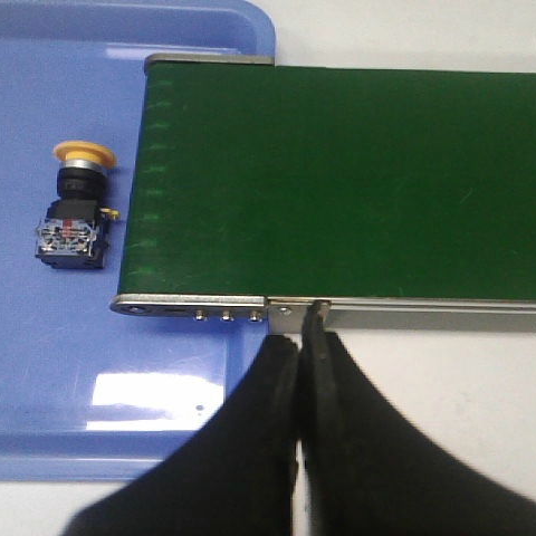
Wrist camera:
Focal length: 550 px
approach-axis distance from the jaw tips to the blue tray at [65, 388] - 169 mm
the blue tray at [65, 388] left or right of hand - left
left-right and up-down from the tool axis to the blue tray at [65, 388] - 130 mm left, then 113 mm down
